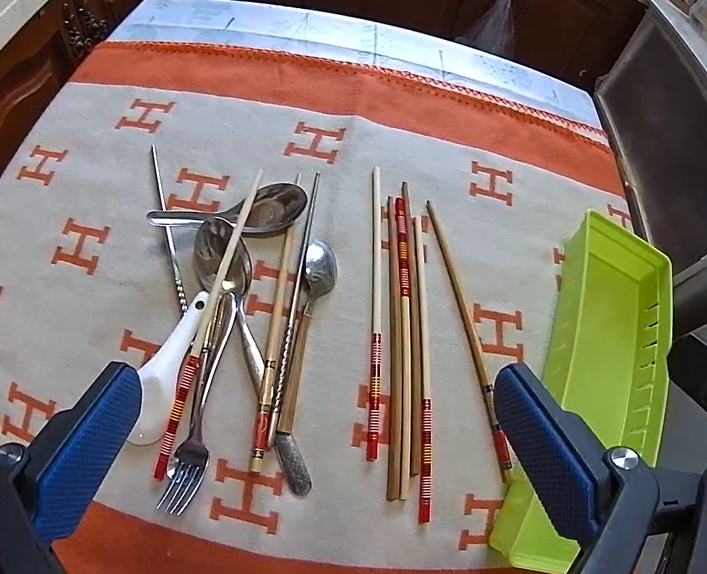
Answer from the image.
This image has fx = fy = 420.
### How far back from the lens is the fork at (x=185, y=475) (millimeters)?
241 mm

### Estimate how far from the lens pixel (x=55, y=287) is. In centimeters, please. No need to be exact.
27 cm

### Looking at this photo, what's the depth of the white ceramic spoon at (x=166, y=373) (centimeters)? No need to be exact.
25 cm

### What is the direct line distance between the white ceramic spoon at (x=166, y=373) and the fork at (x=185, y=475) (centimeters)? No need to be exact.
7 cm

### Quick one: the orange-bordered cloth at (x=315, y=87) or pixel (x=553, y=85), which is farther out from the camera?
pixel (x=553, y=85)

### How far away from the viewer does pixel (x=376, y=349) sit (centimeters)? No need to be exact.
30 cm

